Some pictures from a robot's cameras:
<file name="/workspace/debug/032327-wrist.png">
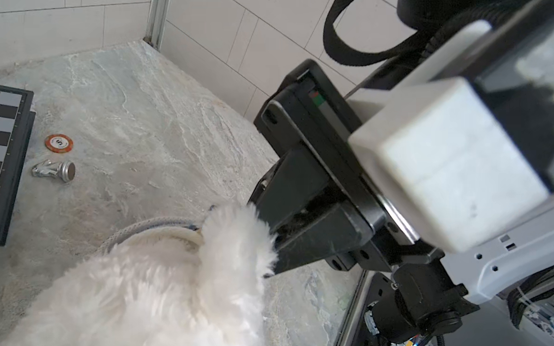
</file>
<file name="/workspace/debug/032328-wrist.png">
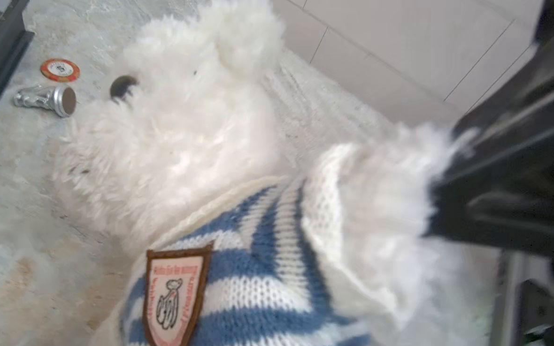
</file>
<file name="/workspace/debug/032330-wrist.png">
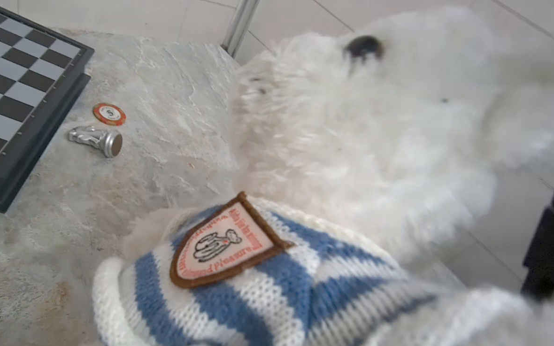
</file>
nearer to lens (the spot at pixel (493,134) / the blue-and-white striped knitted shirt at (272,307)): The blue-and-white striped knitted shirt at (272,307)
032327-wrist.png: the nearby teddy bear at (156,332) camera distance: 3.6 in
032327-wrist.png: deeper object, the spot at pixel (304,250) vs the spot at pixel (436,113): The spot at pixel (304,250)
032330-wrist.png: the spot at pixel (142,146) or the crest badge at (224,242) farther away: The spot at pixel (142,146)
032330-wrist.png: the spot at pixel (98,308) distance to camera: 3.3 in
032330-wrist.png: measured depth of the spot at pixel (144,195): 12.9 in
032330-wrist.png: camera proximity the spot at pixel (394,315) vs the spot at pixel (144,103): The spot at pixel (394,315)
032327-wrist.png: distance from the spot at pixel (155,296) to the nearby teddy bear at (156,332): 0.4 in
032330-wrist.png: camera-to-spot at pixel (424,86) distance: 5.1 in
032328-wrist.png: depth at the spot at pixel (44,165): 9.8 in
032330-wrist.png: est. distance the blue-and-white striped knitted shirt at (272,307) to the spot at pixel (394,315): 1.1 in
